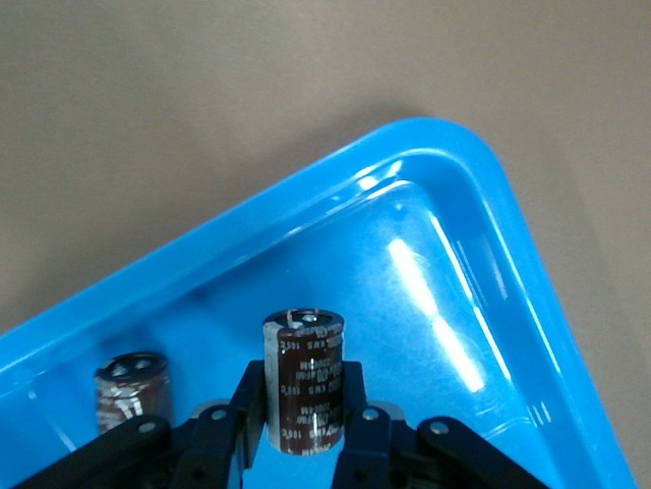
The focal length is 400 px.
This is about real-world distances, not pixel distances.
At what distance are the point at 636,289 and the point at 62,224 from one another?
27.9 cm

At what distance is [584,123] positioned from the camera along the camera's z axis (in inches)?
7.09

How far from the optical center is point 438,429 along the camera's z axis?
4.25 inches

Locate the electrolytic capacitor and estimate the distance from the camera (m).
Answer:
[303, 380], 0.138 m

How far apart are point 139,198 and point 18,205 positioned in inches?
2.13

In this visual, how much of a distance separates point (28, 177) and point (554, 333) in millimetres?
237

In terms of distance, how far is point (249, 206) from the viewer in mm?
147

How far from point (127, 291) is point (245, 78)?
10.1cm

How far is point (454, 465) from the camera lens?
9.6 centimetres

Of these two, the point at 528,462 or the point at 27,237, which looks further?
the point at 528,462

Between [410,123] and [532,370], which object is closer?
[410,123]

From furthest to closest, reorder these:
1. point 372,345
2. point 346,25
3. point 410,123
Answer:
1. point 372,345
2. point 346,25
3. point 410,123

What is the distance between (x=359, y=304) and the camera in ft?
0.61

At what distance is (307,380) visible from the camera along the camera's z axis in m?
0.14

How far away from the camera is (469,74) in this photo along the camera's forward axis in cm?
17.4

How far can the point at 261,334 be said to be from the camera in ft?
0.61

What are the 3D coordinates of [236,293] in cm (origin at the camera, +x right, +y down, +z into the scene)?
(-4.3, 2.1, 18.2)

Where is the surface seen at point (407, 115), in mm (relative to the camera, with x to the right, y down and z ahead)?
(35, -60, 176)
